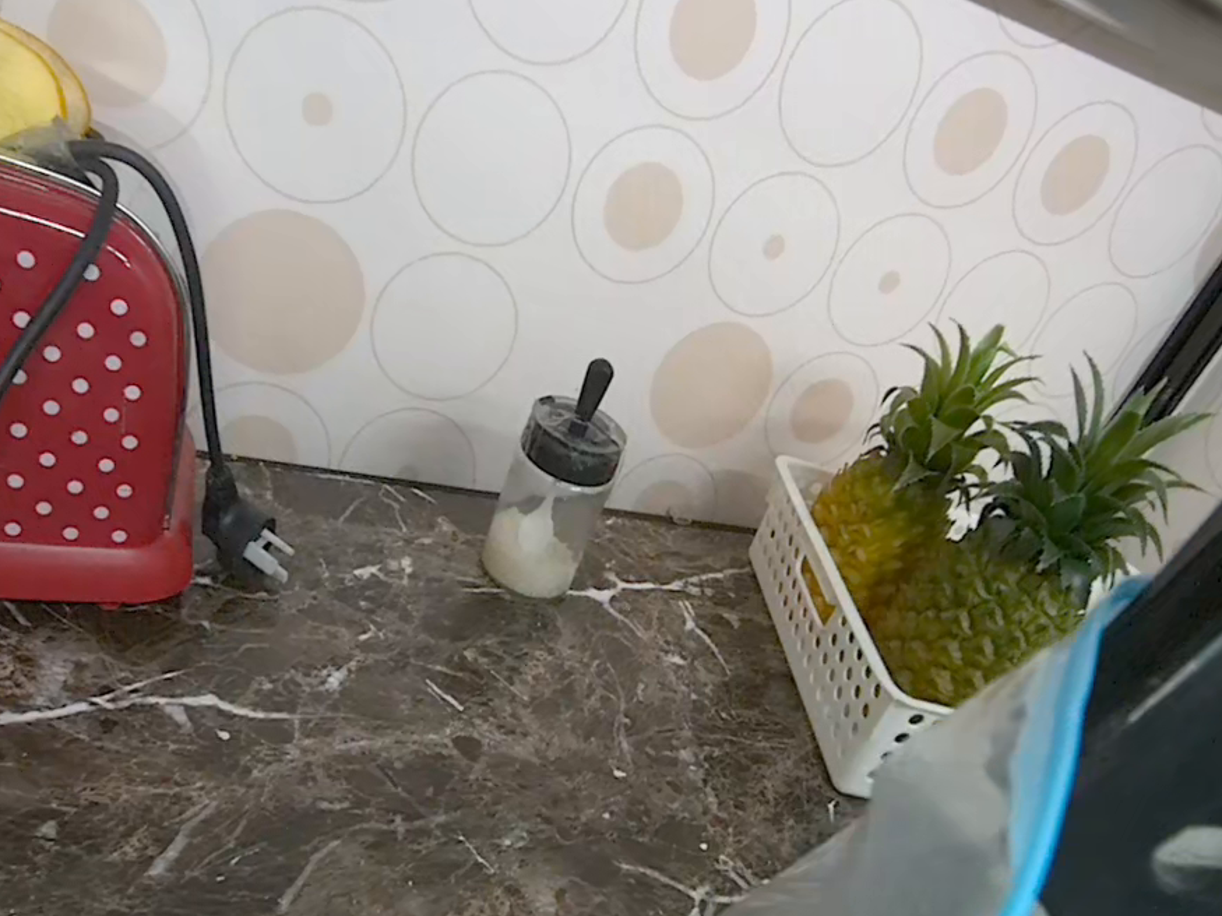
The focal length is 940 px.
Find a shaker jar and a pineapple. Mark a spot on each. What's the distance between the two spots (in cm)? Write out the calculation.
Shaker jar: at (569, 446), depth ≈ 55.5 cm
Pineapple: at (988, 598), depth ≈ 54.8 cm
Offset across the image ≈ 25.9 cm
Depth offset = 55.5 − 54.8 = 0.7 cm
Total distance = √(offset across the image² + depth offset²) = √(25.9² + 0.7²) = 25.9 cm
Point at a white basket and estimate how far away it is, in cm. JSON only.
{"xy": [867, 719], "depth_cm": 54.2}
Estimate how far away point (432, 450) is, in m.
0.71
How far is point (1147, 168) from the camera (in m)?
0.75
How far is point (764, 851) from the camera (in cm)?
50.6
